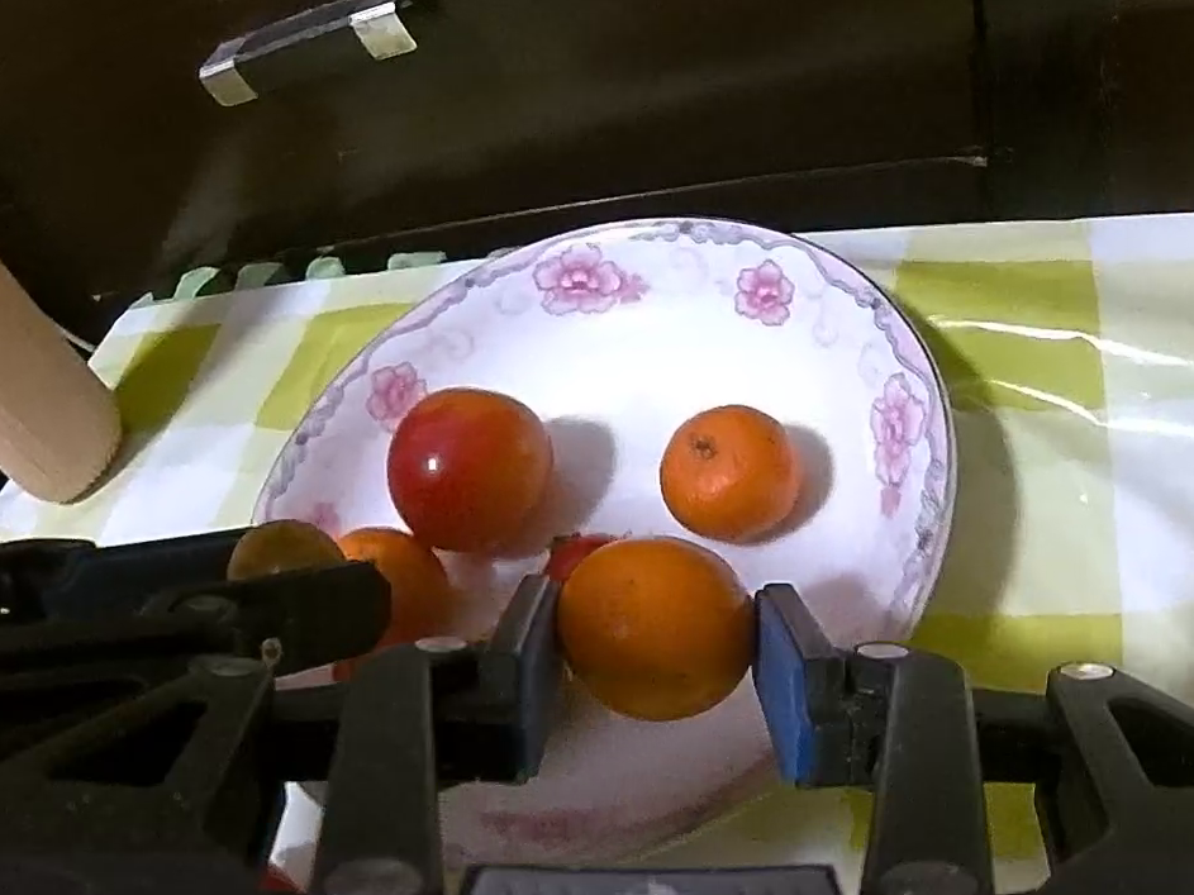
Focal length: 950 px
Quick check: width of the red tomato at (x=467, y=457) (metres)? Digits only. 0.041
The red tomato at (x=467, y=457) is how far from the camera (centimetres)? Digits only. 22.7
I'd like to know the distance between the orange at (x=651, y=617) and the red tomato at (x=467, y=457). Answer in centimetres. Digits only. 10.7
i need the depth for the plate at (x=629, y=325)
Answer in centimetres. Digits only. 27.9
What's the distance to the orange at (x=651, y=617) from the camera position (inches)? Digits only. 5.2
